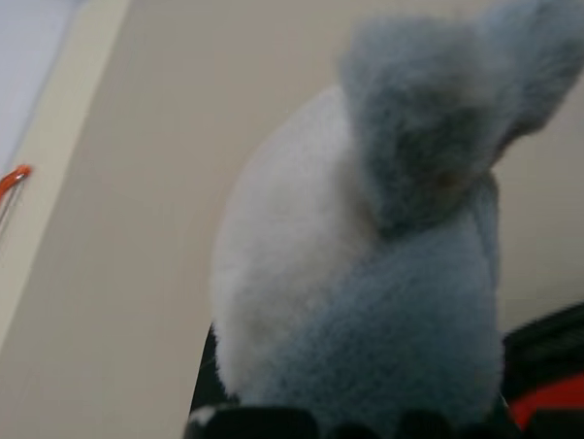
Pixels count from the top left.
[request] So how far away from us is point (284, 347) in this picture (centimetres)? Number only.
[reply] 6.5
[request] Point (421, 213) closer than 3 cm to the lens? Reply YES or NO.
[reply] NO
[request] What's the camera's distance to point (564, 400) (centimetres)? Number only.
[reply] 11.4
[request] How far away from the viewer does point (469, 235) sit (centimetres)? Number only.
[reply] 6.7
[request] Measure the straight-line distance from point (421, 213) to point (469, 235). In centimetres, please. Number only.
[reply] 1.1
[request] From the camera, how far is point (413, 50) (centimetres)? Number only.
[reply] 5.7
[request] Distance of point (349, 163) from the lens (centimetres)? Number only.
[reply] 6.8
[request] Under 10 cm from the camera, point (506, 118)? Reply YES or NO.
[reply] YES
